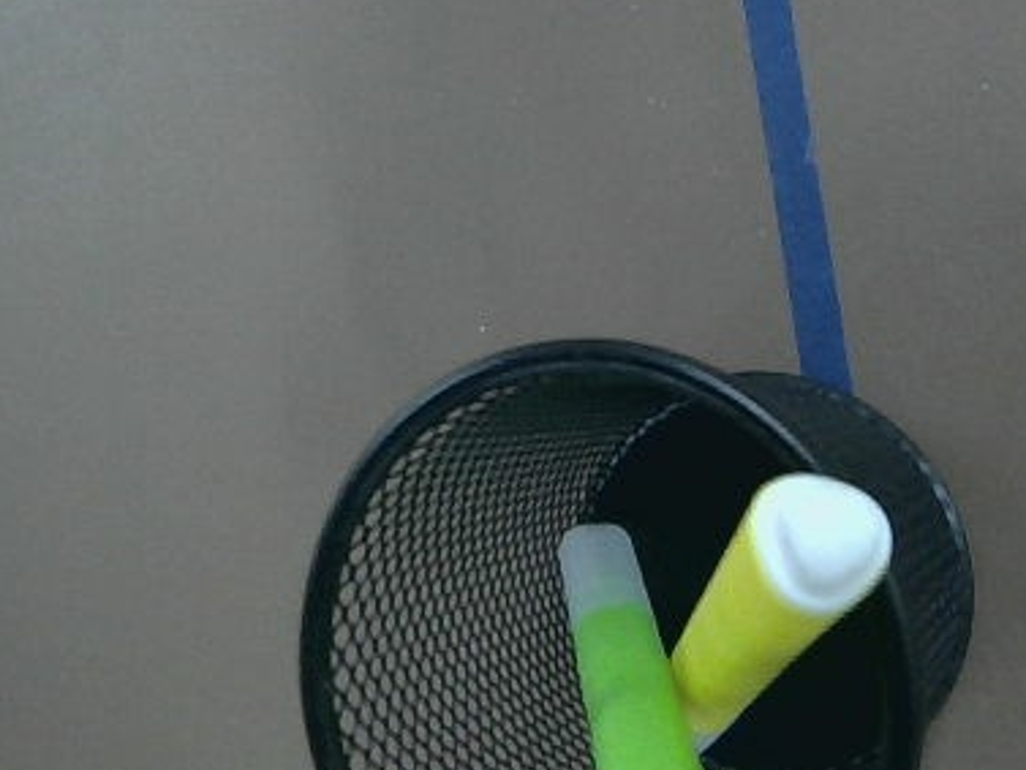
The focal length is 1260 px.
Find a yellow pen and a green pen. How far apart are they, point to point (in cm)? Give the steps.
Yellow pen: at (779, 602), depth ≈ 13.4 cm
Green pen: at (649, 749), depth ≈ 16.4 cm
Offset across the image ≈ 3.1 cm
Depth offset = 16.4 - 13.4 = 3.0 cm
Distance = sqrt(offset across the image^2 + depth offset^2) = sqrt(3.1^2 + 3.0^2) = 4.3 cm
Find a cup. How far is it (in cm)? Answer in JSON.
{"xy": [409, 681], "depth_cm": 21.0}
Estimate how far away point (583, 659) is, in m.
0.194
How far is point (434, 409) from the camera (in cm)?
19.0
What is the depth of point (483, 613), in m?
0.229
